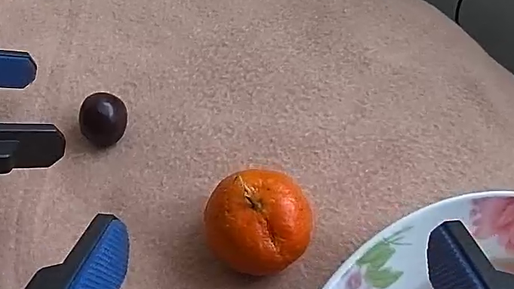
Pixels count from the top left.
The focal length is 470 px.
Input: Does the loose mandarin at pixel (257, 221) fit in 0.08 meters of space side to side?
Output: Yes
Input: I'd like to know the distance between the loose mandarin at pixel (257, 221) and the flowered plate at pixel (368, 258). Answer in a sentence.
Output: distance from the loose mandarin at pixel (257, 221) to the flowered plate at pixel (368, 258) is roughly 0.041 meters
